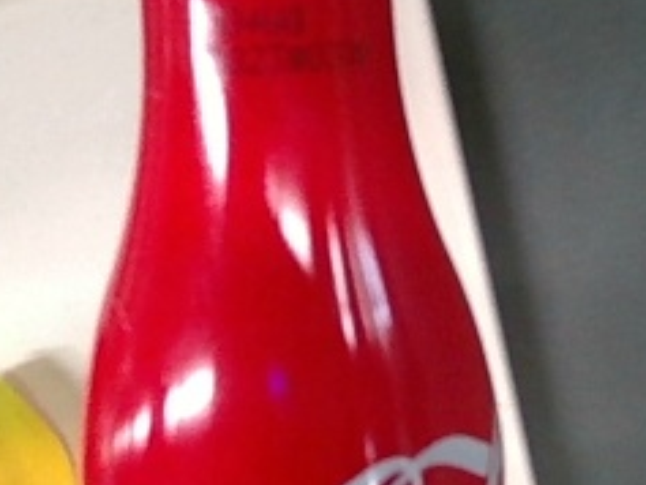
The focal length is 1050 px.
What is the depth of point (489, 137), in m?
0.24
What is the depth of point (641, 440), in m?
0.24
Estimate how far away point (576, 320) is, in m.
0.24
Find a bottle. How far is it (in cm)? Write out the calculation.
Pixel: (290, 442)
Opposite edges: (99, 328), (475, 328)
Apparent size = 475 - 99 = 376 px
Physical size ~ 4.2 cm
Depth = focal length * physical size / apparent size = 1050 * 4.2 / 376 = 11.7 cm
